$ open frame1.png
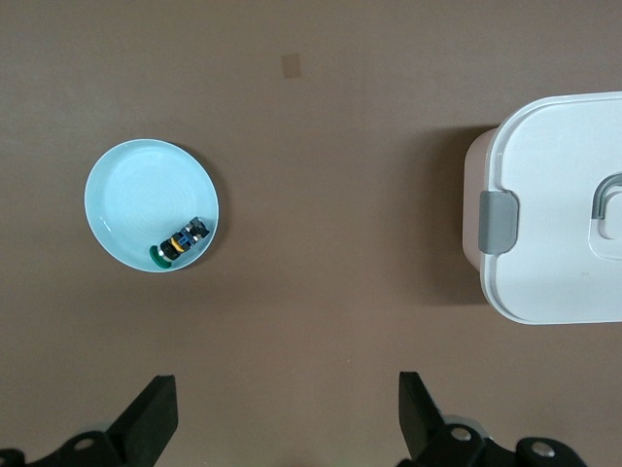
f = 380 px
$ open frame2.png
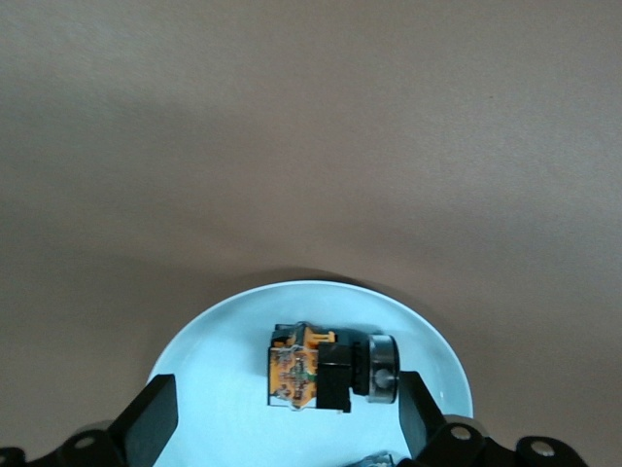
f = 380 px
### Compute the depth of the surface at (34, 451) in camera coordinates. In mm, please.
About 233 millimeters.

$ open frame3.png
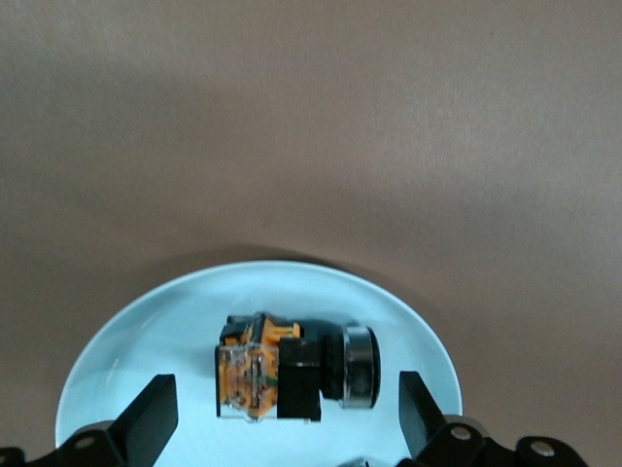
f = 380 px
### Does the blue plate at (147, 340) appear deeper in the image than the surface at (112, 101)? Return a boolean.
True

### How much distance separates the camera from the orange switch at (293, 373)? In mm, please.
About 151 millimeters.

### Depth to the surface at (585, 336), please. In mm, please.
About 198 millimeters.

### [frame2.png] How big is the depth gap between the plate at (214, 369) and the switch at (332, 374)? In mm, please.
About 29 millimeters.

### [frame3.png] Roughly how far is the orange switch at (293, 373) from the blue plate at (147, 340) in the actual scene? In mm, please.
About 70 millimeters.

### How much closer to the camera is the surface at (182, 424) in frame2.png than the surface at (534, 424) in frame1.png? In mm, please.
385 millimeters.

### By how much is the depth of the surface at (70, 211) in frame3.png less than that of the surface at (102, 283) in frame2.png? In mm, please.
51 millimeters.

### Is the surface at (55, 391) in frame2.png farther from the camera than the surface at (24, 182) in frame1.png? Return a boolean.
False

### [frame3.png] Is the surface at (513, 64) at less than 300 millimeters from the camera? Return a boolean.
True

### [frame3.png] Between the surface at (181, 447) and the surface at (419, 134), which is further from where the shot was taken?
The surface at (181, 447).

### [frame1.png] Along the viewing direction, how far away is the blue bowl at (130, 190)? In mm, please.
About 526 millimeters.

